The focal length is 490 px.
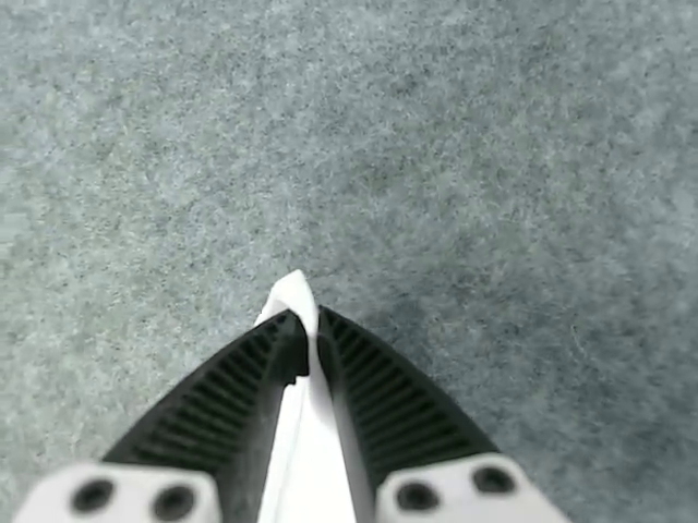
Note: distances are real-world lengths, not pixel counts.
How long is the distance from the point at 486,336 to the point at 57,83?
0.576 ft

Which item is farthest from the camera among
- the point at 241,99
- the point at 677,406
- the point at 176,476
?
the point at 241,99

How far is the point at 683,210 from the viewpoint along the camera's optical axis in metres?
0.14

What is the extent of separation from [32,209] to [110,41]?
0.07 m

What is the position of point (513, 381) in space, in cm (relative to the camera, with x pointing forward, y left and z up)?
(14.7, -5.1, -3.8)

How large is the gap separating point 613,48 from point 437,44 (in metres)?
0.05

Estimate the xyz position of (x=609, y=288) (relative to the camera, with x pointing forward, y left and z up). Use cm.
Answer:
(14.4, -7.7, -1.0)

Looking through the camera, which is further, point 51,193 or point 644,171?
point 51,193

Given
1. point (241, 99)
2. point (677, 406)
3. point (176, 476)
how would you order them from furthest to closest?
point (241, 99), point (677, 406), point (176, 476)

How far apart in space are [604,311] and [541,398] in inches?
1.23

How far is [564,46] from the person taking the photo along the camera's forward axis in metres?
0.15

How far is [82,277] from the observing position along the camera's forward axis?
0.584 ft

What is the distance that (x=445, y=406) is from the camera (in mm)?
94

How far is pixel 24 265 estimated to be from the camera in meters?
0.18

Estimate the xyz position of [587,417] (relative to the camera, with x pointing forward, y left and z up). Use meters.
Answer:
(0.143, -0.071, -0.047)

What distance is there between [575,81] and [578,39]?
0.042ft

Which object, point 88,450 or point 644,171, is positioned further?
point 88,450

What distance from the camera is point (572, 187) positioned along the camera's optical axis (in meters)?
0.15

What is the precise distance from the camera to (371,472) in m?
0.08

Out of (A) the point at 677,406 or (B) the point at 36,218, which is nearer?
(A) the point at 677,406

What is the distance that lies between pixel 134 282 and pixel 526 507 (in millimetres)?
145

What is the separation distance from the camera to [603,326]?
0.14m

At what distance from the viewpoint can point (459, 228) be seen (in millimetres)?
153
